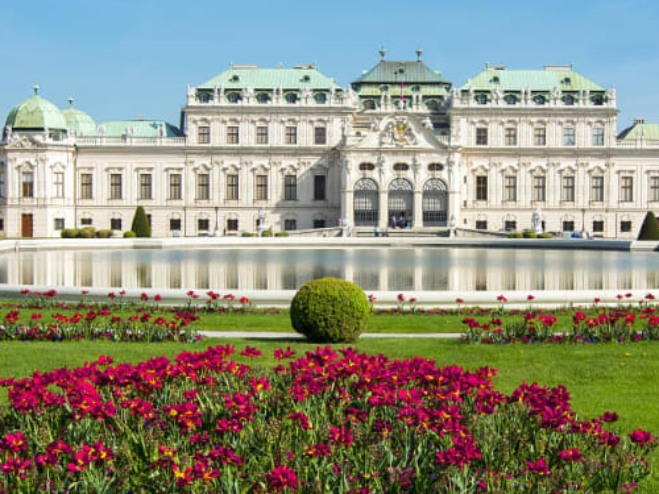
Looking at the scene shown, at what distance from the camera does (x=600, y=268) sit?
39131 millimetres

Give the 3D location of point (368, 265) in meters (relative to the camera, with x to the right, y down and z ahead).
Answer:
(1.81, 0.86, 40.75)

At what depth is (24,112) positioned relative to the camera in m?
80.4

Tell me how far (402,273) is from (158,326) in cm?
1971

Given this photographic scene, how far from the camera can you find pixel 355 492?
22.9ft

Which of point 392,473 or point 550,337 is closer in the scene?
point 392,473

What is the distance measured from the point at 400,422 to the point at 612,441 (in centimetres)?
196

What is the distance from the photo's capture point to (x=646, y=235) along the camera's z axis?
216 ft

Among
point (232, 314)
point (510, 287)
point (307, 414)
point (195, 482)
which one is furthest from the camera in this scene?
point (510, 287)

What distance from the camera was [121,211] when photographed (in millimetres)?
81545

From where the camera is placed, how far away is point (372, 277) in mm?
34018

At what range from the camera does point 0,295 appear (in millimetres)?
24915

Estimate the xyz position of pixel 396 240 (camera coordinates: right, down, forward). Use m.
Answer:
(4.82, -0.47, 63.71)

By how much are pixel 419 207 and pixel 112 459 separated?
7006cm

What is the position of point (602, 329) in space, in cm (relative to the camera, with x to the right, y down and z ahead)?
(518, 158, 1643)

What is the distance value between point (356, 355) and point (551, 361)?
18.0 ft

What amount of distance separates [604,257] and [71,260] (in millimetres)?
28488

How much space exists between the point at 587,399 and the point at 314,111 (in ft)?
231

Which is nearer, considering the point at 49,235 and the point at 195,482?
the point at 195,482

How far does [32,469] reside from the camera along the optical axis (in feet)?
23.9

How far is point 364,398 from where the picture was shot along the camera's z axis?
29.2 feet

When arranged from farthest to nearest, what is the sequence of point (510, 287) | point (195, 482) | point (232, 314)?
point (510, 287), point (232, 314), point (195, 482)

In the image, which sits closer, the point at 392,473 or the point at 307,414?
the point at 392,473
